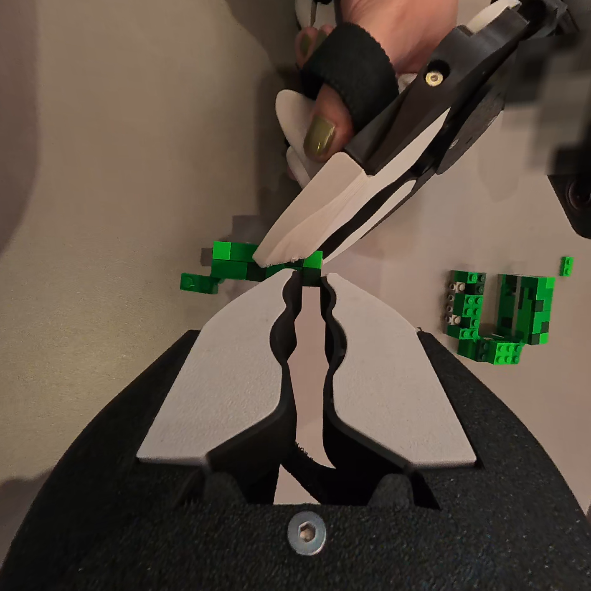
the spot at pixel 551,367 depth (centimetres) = 28.5
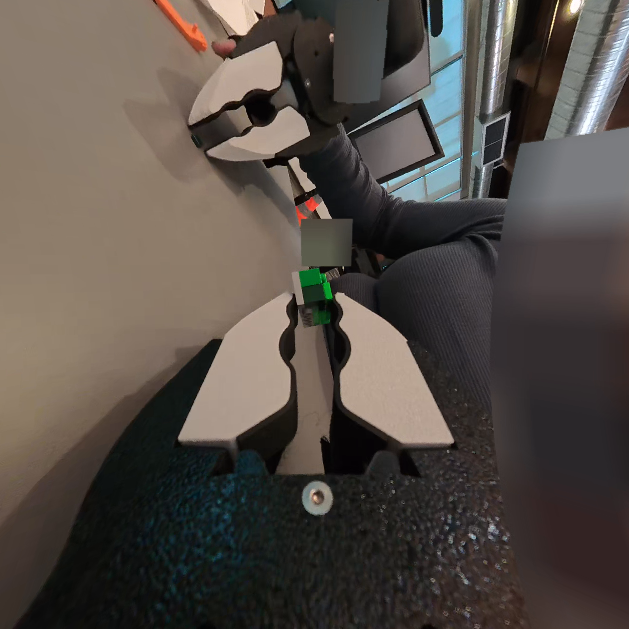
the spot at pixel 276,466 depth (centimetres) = 14.9
